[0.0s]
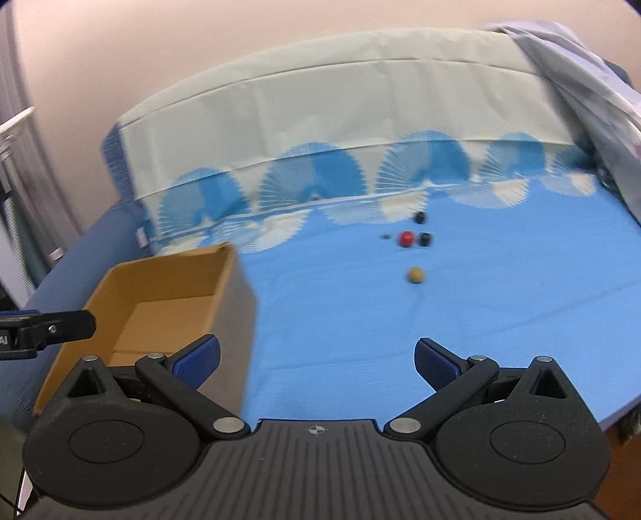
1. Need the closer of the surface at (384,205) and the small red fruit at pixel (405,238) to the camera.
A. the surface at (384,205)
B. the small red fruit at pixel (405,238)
B
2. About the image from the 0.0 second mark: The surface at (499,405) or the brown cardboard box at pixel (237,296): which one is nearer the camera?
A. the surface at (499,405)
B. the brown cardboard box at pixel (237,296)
A
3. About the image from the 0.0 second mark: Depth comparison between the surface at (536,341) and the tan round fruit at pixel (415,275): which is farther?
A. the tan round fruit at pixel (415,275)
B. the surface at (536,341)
A
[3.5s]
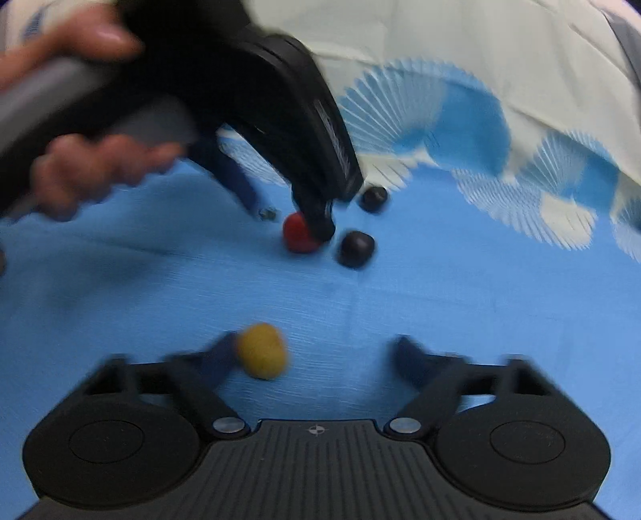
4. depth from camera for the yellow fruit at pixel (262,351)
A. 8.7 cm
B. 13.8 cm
B
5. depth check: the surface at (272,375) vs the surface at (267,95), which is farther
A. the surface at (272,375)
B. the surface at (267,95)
A
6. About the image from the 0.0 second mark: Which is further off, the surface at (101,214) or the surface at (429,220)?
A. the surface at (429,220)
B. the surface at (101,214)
B
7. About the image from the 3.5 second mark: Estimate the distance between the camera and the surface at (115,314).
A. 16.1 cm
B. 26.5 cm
A
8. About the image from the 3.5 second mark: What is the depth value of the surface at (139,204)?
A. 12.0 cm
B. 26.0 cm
B
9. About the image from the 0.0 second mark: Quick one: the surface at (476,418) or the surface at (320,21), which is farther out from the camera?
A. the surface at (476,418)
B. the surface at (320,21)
B
